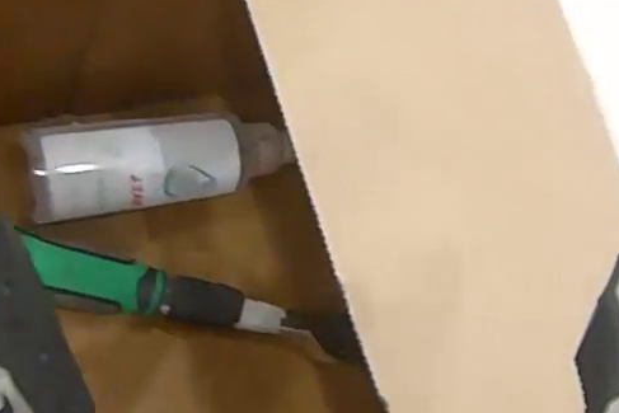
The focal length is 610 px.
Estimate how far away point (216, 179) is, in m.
0.28
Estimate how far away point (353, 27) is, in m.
0.20
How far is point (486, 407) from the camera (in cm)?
19.2
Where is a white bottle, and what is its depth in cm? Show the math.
Pixel: (92, 168)
Edge pixels: (152, 118), (165, 202)
Span in the image = √((165 - 152)² + (202 - 118)²) = 85 px
Real span ≈ 3.8 cm
Depth = focal length × real span / span in the image = 610 × 3.8 / 85 = 27.3 cm
